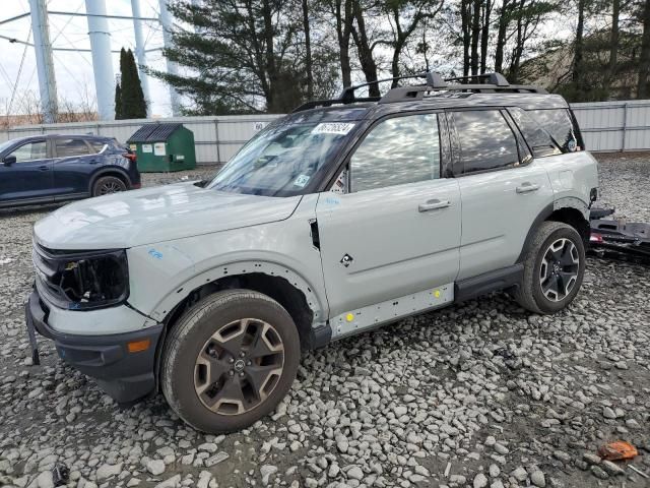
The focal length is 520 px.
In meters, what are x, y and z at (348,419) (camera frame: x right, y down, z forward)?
(0.14, 1.01, 2.97)

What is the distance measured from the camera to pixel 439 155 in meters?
3.62

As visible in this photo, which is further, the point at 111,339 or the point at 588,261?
the point at 588,261

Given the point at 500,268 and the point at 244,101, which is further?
the point at 244,101

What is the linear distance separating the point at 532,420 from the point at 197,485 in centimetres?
184

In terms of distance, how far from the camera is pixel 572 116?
4492mm

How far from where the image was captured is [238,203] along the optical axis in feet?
9.81

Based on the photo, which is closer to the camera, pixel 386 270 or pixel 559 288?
pixel 386 270

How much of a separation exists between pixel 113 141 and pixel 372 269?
998 centimetres

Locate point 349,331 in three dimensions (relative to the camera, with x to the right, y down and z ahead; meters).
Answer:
(0.16, 0.56, 3.28)

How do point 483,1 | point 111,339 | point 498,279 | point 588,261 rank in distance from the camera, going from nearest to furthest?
point 111,339 < point 498,279 < point 588,261 < point 483,1

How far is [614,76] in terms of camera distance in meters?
23.2

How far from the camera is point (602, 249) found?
5.70 meters

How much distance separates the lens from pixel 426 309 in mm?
3639

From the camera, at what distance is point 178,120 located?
20.7 meters

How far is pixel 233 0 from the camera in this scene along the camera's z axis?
2316 cm

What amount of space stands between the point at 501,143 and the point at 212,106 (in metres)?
22.3

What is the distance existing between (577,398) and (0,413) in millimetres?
3524

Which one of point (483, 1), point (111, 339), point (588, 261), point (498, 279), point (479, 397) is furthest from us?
point (483, 1)

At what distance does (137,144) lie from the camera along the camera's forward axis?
18.2 m

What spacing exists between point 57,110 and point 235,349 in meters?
26.9

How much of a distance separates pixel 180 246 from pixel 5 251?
20.1 feet

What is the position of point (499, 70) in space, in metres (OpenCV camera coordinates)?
(8.33, -8.28, 24.66)
